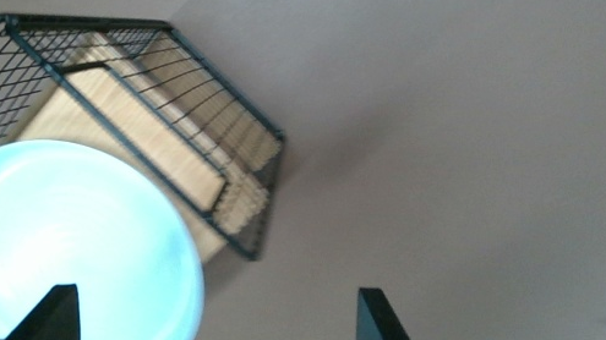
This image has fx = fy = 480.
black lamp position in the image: Black lamp not visible
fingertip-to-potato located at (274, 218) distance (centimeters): No potato in view
